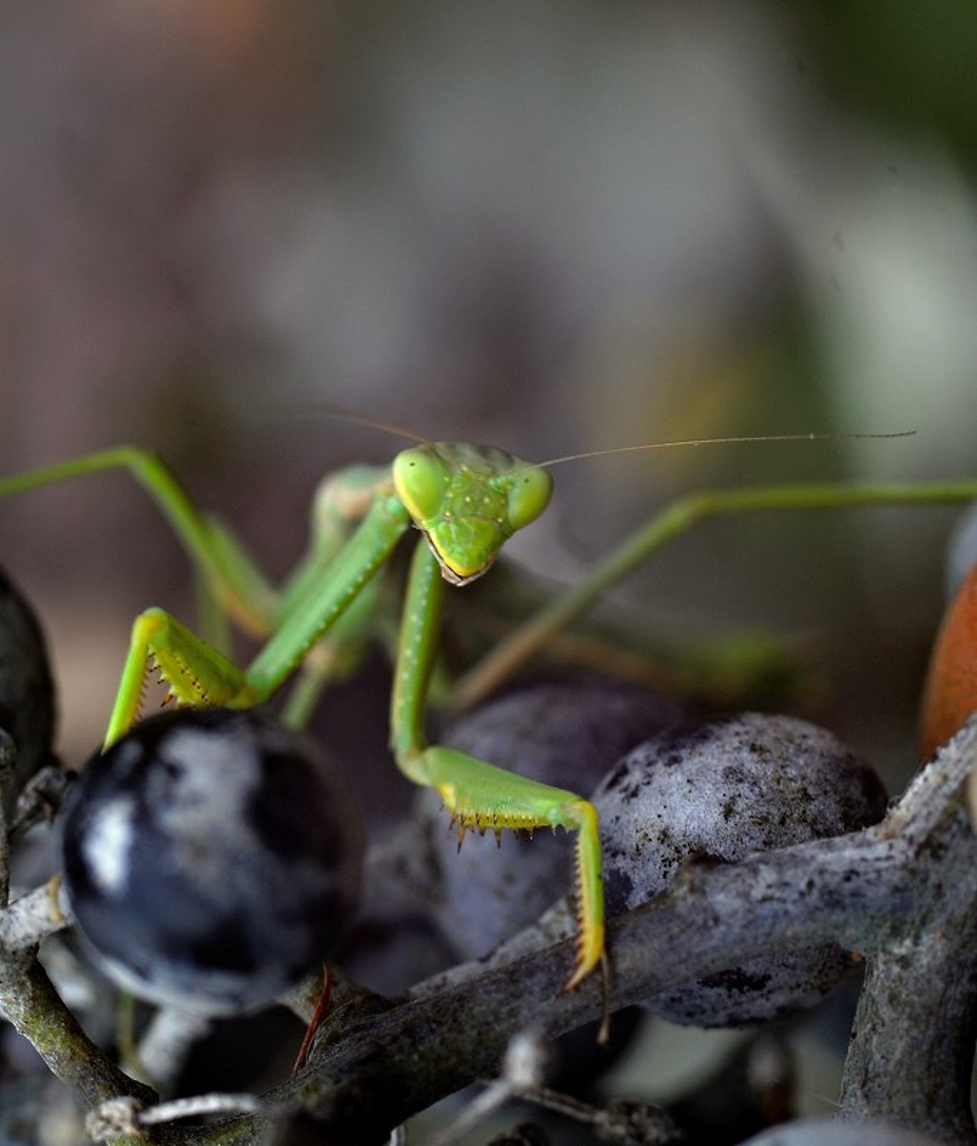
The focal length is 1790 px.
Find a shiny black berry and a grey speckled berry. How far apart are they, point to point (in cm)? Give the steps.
Shiny black berry: at (212, 857), depth ≈ 6.7 cm
Grey speckled berry: at (731, 824), depth ≈ 7.8 cm
Difference in the image plane ≈ 2.1 cm
Depth difference = 7.8 − 6.7 = 1.1 cm
Distance = √(difference in the image plane² + depth difference²) = √(2.1² + 1.1²) = 2.4 cm
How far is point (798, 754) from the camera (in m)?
0.08
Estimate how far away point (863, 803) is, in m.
0.08
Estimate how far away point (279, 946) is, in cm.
6.8
